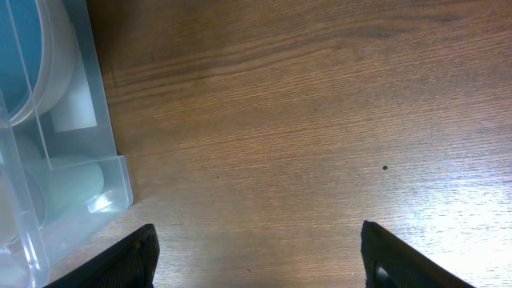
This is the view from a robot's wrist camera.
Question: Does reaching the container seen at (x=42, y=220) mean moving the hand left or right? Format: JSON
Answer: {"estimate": "left"}

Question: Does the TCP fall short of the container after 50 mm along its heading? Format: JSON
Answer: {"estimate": true}

